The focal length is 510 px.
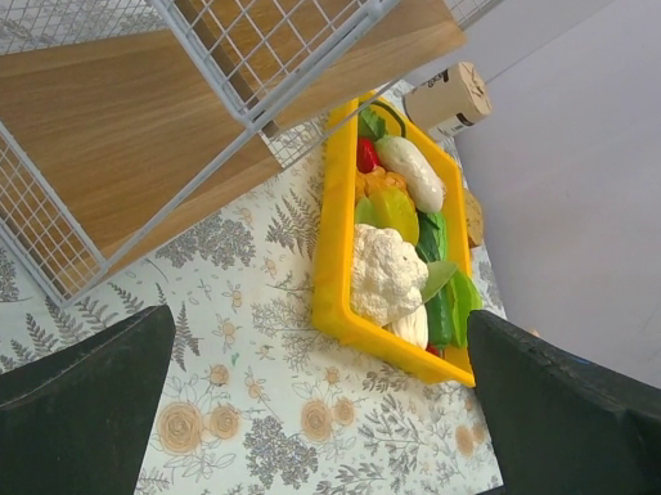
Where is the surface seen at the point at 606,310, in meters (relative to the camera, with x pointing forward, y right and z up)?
(0.814, 0.446, -0.102)

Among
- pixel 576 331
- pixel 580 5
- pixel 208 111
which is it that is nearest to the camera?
pixel 208 111

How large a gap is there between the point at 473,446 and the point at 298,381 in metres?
0.31

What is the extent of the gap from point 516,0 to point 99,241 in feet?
2.63

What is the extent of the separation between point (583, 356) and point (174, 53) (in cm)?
75.5

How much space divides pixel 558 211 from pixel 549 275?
0.12 meters

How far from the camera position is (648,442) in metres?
0.07

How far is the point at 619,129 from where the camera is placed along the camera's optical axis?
0.85 m

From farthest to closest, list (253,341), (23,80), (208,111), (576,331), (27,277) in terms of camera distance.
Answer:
(576,331)
(208,111)
(253,341)
(23,80)
(27,277)

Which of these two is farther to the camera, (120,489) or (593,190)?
(593,190)

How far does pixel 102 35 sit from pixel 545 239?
75.9 centimetres

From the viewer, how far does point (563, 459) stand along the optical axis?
0.09m

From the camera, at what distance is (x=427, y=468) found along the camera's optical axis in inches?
22.76

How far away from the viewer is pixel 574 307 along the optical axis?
848 mm

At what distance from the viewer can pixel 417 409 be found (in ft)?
1.99

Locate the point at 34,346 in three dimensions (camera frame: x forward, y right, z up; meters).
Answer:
(0.338, -0.203, -0.068)

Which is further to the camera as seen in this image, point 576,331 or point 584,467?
point 576,331

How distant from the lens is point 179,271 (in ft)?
1.46

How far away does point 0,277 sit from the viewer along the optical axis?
0.34 metres

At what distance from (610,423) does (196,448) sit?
1.225 ft

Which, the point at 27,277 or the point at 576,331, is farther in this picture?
the point at 576,331

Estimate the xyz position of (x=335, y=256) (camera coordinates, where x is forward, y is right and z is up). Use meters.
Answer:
(0.536, 0.005, -0.010)

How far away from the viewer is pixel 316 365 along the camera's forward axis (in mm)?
518
